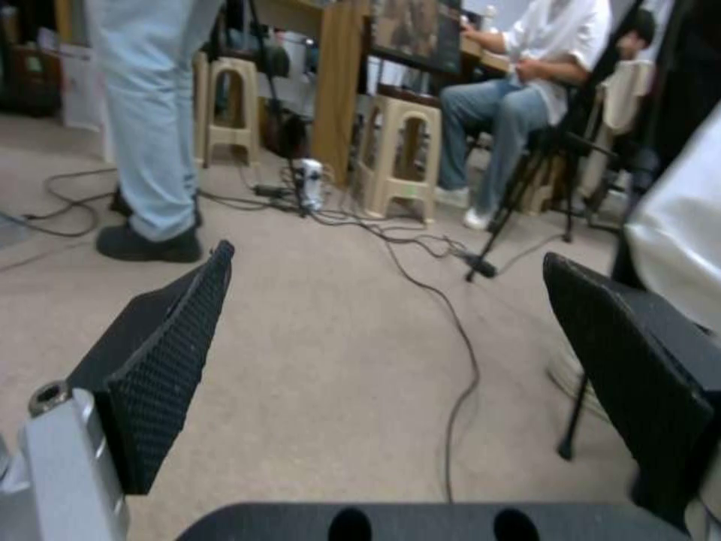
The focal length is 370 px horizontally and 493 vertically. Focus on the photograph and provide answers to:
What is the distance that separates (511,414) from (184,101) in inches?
43.18

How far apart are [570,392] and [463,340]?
0.278m

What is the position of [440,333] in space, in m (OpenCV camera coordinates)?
(0.226, 0.131, 1.030)

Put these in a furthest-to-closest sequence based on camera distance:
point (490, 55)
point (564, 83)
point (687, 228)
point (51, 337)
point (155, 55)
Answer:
point (490, 55) → point (564, 83) → point (155, 55) → point (51, 337) → point (687, 228)

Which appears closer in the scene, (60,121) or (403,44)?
(403,44)

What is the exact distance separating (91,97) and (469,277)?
2053 millimetres

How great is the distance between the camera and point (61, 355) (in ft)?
2.295

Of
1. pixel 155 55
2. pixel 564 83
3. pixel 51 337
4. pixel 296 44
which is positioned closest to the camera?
pixel 51 337

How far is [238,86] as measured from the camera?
7.010ft

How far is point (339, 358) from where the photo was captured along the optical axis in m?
0.850

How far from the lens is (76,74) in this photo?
74.62 inches

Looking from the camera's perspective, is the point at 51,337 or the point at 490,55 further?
the point at 490,55

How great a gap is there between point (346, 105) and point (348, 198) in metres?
0.385

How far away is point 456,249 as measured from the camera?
159.8 centimetres

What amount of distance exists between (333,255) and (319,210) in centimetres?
38.5

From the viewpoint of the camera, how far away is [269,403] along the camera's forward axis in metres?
0.700

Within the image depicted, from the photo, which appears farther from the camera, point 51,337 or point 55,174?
point 55,174

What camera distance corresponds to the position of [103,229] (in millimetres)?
1037

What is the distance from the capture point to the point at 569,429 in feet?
2.435

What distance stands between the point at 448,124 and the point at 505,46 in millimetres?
549

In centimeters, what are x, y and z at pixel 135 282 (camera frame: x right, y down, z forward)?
(-58.1, 2.3, 94.3)

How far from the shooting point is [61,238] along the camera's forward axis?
1034 mm

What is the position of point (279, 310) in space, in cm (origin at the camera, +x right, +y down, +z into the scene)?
(-21.1, 7.8, 96.6)
